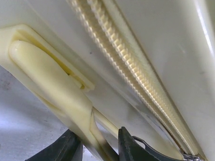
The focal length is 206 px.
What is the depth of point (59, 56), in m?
0.098
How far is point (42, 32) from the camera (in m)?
0.090
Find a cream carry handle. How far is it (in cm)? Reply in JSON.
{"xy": [48, 80], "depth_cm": 9.2}
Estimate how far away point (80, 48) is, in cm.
8.9
